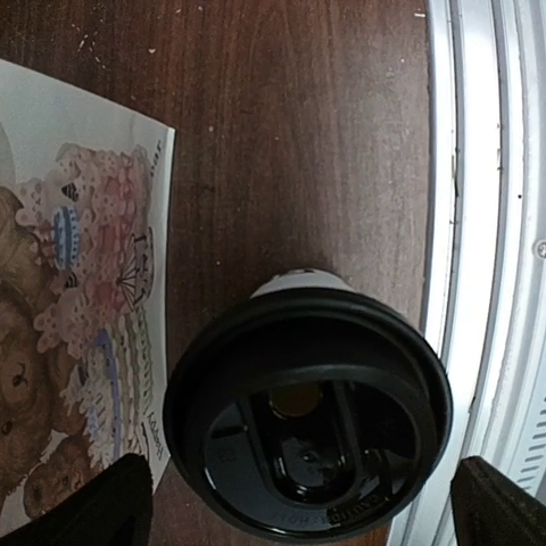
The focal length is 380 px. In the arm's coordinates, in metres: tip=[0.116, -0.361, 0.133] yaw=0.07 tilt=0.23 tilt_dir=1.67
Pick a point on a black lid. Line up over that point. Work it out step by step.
Black lid: pixel (307, 415)
Spot straight below the gripper: (303, 474)
Error right in the picture ≈ 0.000 m
Error up in the picture ≈ 0.019 m
Picture right, in the arm's axes = (cos(yaw), sin(yaw)) = (cos(0.07), sin(0.07)) = (0.998, 0.070)
Picture up, in the arm's axes = (-sin(yaw), cos(yaw)) = (-0.070, 0.998)
Move = error right × picture right + error up × picture up = 0.000 × (0.998, 0.070) + 0.019 × (-0.070, 0.998) = (-0.001, 0.019) m
New position = tip + move = (0.116, -0.361) + (-0.001, 0.019) = (0.115, -0.342) m
Distance to move = √((-0.001)² + 0.019²) = 0.019 m
Already lined up (within 0.02 m)? 0.019 < 0.02, so yes
